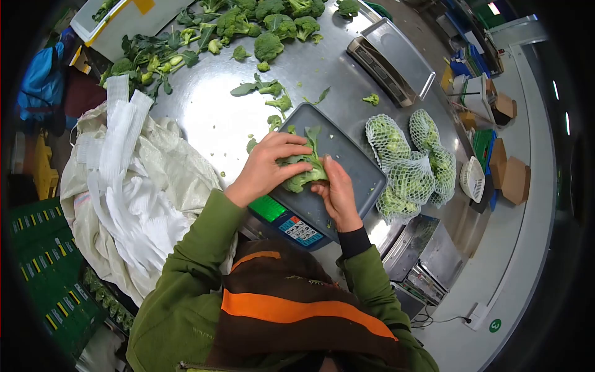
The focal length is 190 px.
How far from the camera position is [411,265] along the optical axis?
1.791 ft

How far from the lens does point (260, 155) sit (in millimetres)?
300

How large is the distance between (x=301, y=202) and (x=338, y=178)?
147mm

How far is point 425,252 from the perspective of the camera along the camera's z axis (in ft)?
1.763

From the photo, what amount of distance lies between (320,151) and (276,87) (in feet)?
0.801

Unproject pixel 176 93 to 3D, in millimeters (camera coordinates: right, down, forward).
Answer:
(-394, -286, 488)

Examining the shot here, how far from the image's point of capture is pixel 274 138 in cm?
33.0

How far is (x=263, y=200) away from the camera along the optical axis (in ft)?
1.678

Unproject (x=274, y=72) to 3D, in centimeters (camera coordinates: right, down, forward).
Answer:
(-7.4, -36.2, 56.2)

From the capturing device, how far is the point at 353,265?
1.103ft

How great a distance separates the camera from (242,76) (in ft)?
1.769

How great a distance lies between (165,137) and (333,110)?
1.735 ft

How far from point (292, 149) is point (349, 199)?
0.146 meters

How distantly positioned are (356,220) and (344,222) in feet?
0.076

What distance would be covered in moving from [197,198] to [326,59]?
631mm

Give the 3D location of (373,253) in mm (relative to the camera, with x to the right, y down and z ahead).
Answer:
(154, 147, 337)

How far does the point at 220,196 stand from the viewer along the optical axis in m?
0.315

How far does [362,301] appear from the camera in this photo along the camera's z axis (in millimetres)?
321
